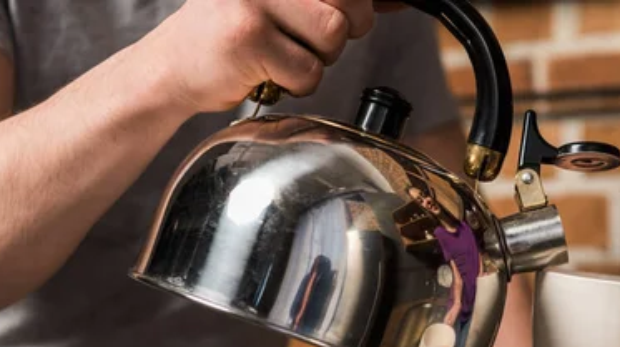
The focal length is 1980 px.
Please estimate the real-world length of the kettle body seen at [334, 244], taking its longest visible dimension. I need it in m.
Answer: 0.189 meters
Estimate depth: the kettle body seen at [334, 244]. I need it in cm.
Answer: 105.4 centimeters
